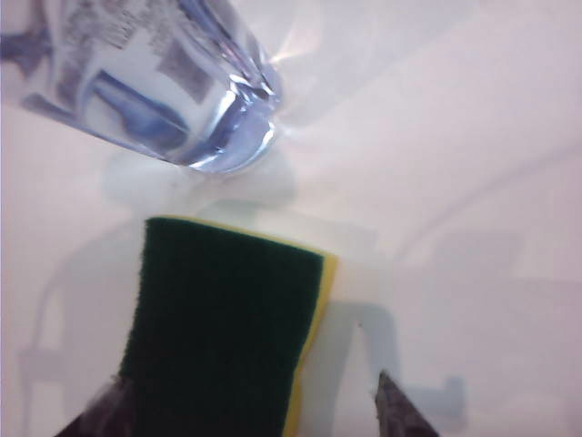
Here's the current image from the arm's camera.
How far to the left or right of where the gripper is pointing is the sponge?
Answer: My estimate is 1.6 cm to the left.
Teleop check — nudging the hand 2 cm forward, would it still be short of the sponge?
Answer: yes
